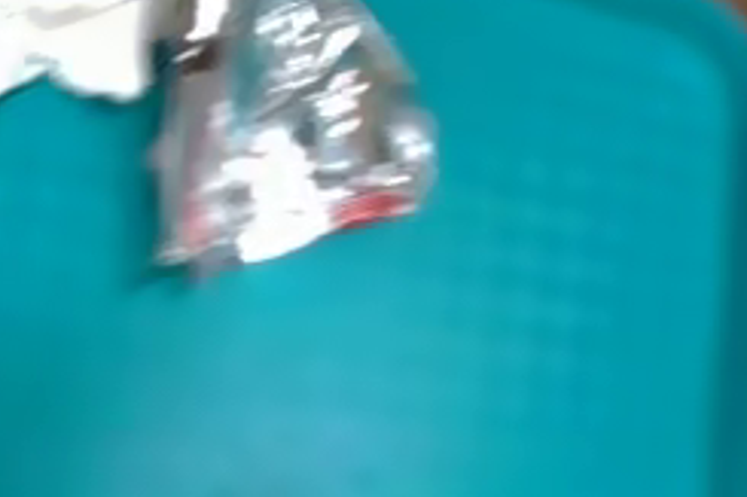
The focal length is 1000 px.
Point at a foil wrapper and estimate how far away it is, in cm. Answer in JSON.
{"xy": [300, 144], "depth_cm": 31.6}
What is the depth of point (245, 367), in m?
0.335
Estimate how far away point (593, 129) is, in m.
0.381
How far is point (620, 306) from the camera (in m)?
0.378
